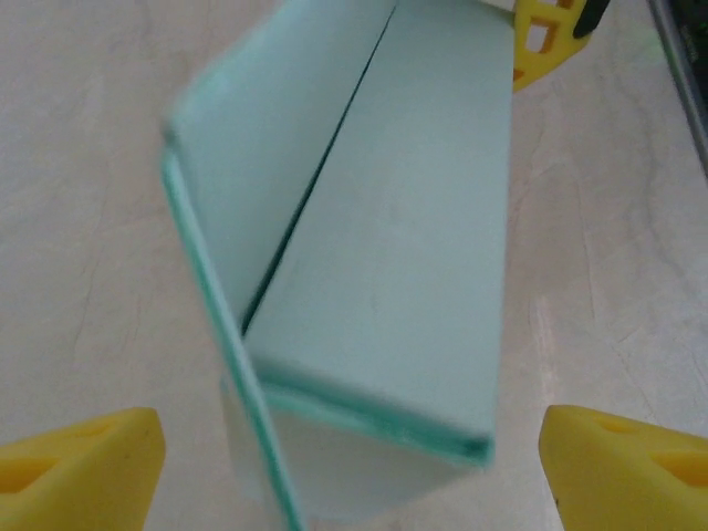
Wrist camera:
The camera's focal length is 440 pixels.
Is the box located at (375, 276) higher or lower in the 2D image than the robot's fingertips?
higher
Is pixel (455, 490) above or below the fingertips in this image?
below
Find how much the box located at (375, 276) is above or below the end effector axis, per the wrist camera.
up 3.9 centimeters
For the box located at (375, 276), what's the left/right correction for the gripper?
right 0.4 centimeters
